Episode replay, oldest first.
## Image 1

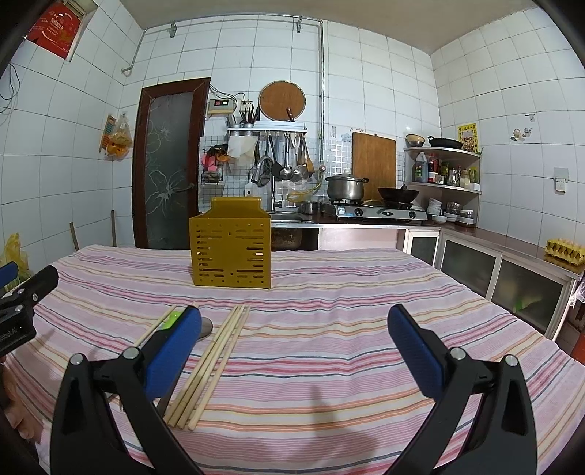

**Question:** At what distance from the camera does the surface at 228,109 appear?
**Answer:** approximately 1.46 m

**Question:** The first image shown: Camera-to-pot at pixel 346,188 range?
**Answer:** approximately 1.35 m

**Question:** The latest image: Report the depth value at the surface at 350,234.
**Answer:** approximately 1.28 m

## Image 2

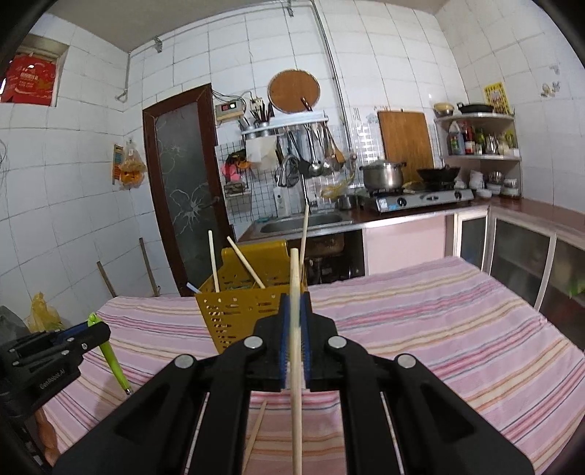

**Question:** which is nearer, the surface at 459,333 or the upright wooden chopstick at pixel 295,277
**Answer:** the upright wooden chopstick at pixel 295,277

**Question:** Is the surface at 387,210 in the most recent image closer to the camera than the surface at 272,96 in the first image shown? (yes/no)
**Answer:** yes

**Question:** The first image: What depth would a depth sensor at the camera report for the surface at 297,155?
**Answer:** approximately 1.60 m

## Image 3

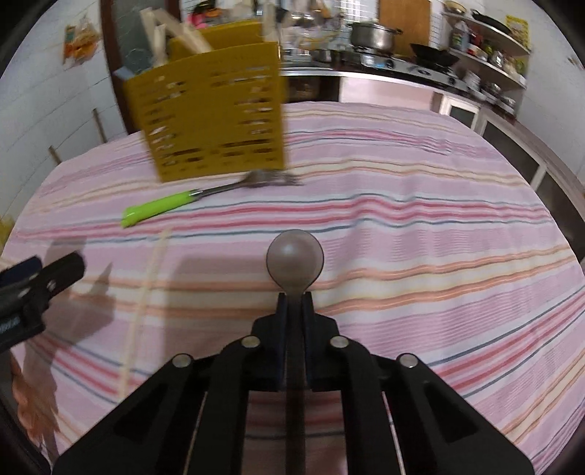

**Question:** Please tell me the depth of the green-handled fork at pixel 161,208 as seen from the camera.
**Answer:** approximately 0.17 m

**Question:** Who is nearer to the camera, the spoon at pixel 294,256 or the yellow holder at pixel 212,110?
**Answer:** the spoon

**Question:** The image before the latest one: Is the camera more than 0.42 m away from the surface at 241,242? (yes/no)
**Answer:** yes

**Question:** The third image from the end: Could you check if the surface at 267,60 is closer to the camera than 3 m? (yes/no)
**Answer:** yes

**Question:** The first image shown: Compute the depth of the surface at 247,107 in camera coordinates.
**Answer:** approximately 1.48 m

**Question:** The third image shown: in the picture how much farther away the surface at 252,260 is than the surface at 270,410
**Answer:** approximately 0.06 m

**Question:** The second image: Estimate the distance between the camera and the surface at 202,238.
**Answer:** approximately 1.67 m

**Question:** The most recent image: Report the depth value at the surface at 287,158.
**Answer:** approximately 0.21 m

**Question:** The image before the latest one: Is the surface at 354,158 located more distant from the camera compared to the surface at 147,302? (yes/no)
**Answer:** yes

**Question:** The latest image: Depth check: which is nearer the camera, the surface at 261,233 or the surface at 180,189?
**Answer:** the surface at 261,233

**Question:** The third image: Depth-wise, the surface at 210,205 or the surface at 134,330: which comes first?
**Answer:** the surface at 134,330

